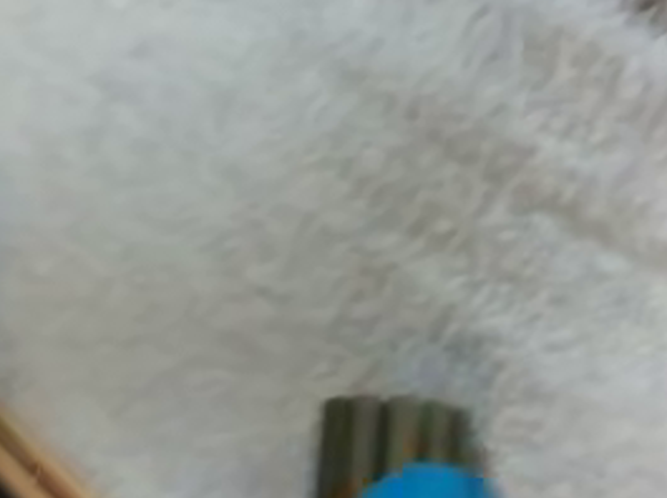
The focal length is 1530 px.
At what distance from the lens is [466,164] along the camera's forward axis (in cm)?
43.7

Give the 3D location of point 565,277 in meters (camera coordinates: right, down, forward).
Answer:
(0.061, 0.008, 0.405)

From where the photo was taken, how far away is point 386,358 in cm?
43.5

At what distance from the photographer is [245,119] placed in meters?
0.500

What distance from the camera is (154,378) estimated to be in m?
0.491

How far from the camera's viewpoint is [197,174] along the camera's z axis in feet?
1.664

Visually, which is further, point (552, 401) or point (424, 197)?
point (424, 197)

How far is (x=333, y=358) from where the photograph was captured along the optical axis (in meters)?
0.447

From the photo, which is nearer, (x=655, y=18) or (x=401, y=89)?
(x=655, y=18)

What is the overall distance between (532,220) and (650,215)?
0.036m

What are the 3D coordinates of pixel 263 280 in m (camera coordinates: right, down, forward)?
(-0.022, 0.010, 0.474)

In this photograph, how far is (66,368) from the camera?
51.9 centimetres

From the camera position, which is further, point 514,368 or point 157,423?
point 157,423

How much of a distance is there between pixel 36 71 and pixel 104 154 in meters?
0.059

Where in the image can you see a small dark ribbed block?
[388, 459]

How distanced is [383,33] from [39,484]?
0.187 meters

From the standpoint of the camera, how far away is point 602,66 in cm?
41.8

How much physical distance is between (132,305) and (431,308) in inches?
4.81
